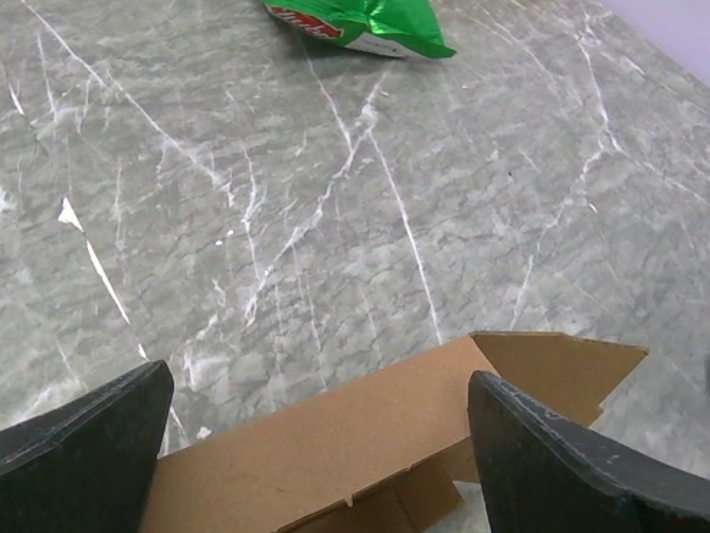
Operator: As seen in the picture, which way should the gripper move horizontally to close the gap between itself and the green snack bag at (375, 9)?
Robot: right
Operator: If a person carried the green snack bag at (375, 9) to the box at (285, 523), would they be moving it farther from the camera or closer to the camera?
Robot: closer
Operator: Which vertical direction in the frame gets the green snack bag at (375, 9) over to the box at (285, 523)?
Robot: down
